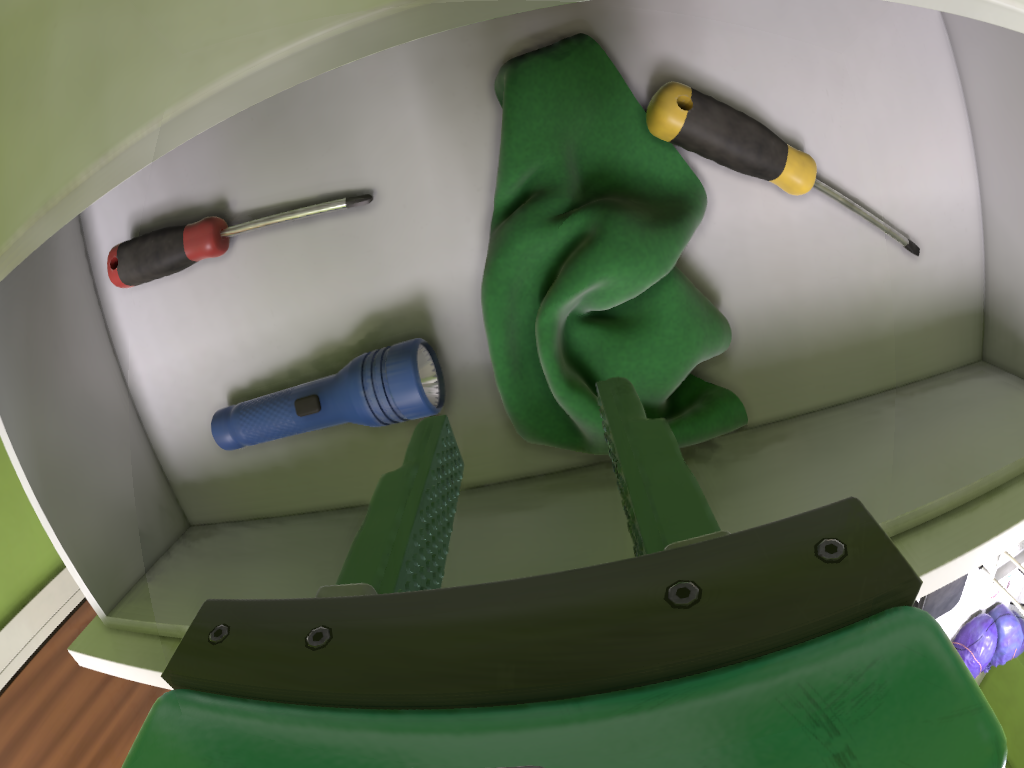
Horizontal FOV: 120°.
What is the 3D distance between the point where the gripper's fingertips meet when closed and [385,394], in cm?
12.4

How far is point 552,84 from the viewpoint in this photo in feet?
0.707

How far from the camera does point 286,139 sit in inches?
9.86

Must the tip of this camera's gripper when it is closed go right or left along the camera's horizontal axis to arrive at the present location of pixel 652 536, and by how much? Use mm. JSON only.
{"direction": "right", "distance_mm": 20}

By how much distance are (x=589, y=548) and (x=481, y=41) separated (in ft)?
0.923

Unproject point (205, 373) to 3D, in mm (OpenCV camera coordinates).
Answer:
(-219, -8, 302)

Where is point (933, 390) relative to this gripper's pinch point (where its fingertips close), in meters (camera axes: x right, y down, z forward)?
(0.299, -0.008, 0.108)

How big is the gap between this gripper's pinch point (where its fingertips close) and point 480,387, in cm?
14.6

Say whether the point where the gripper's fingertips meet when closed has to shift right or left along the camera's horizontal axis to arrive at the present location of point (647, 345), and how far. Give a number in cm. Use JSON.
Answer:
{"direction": "right", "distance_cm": 6.3}

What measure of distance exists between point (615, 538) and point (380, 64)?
0.293m

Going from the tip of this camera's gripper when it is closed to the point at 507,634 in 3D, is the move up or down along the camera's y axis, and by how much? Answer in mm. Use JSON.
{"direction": "down", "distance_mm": 18}

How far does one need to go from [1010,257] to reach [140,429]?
687mm

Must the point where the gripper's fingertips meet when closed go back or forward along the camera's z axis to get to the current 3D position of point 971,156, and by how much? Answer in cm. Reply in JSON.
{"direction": "forward", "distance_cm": 6.8}

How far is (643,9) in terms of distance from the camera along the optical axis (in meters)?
0.217

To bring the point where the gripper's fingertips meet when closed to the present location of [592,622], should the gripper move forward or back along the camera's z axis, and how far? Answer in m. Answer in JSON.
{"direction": "back", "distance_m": 0.098}

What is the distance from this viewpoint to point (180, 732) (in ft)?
0.143

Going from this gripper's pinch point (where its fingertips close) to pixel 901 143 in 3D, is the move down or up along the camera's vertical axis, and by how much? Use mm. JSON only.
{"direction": "up", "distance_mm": 175}

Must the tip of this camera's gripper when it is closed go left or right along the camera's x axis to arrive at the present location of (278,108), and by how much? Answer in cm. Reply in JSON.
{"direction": "left", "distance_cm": 14.9}

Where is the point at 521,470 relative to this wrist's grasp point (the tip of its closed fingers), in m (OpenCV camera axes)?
(0.001, 0.043, 0.161)

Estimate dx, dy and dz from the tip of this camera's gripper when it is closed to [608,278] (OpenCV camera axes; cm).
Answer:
(4.1, -6.2, 7.1)
